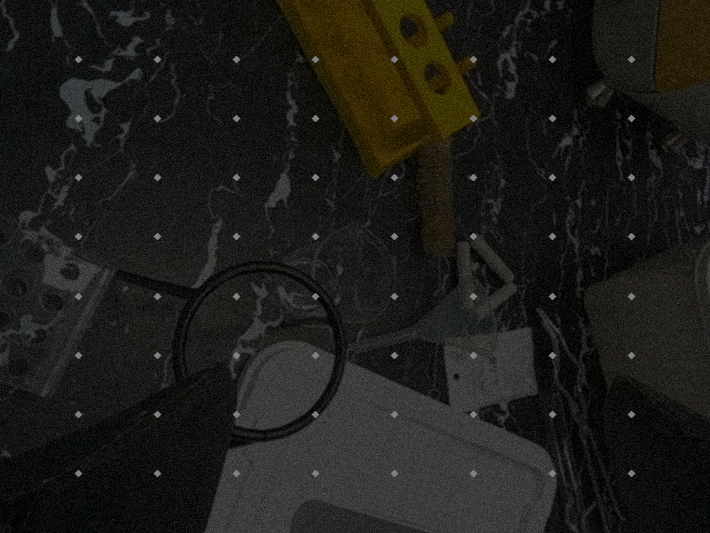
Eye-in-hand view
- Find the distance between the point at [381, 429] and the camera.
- ~44.1 cm
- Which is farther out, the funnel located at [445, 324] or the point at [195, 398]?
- The funnel located at [445, 324]
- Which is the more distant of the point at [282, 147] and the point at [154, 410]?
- The point at [282, 147]
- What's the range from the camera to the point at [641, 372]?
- ~52.0 cm
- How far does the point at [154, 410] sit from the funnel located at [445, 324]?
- ~38.3 cm
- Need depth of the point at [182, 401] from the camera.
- ~12.3 cm
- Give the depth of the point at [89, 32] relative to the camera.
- ~39.3 cm
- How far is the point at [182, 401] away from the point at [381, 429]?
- ~33.5 cm
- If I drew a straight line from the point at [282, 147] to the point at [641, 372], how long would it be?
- ~35.3 cm
